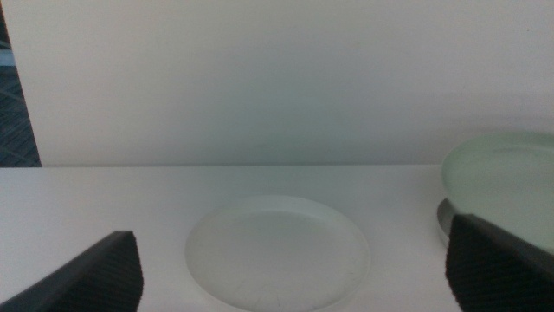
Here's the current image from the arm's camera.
the dish at (278,250) sideways correction = left: 3 mm
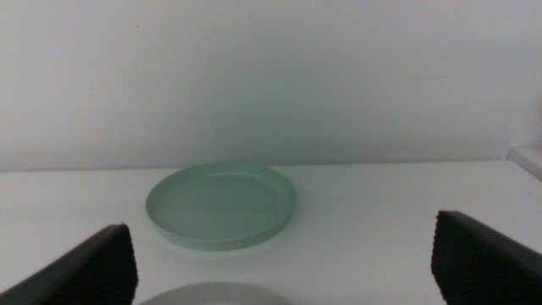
the green bowl at (221,206) sideways correction = left: 71 mm
